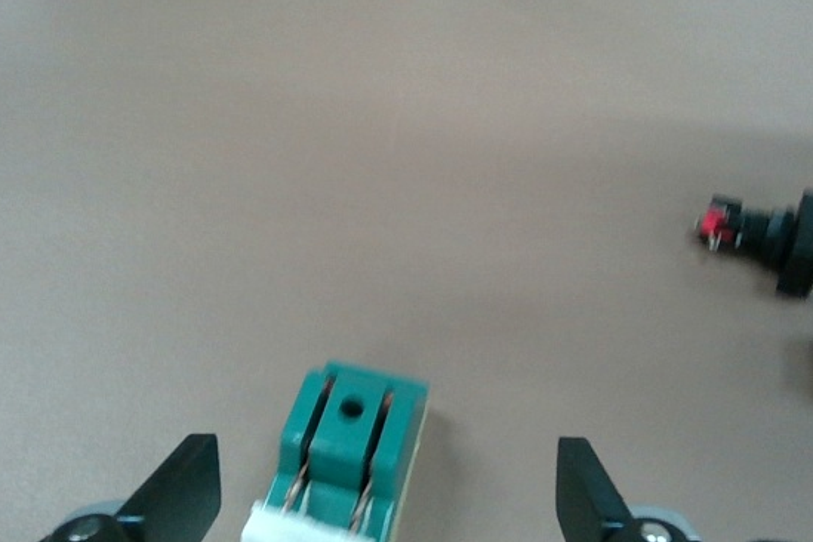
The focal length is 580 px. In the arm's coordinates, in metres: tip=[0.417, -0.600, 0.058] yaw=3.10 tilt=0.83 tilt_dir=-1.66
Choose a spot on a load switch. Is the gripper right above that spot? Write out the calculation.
Load switch: at (339, 476)
Going straight down, the gripper lands at: (389, 513)
Gap right in the picture ≈ -0.017 m
Gap up in the picture ≈ 0.009 m
Picture right, in the arm's axes = (cos(yaw), sin(yaw)) = (cos(3.10), sin(3.10)) = (-0.999, 0.042)
Picture up, in the arm's axes = (-sin(yaw), cos(yaw)) = (-0.042, -0.999)
Move = gap right × picture right + gap up × picture up = -0.017 × (-0.999, 0.042) + 0.009 × (-0.042, -0.999) = (0.017, -0.010) m
New position = tip + move = (0.417, -0.600) + (0.017, -0.010) = (0.434, -0.610) m
Length of the move = √(0.017² + (-0.010)²) = 0.01972 m
Lined up (within 0.02 m)? 0.01972 < 0.02, so yes
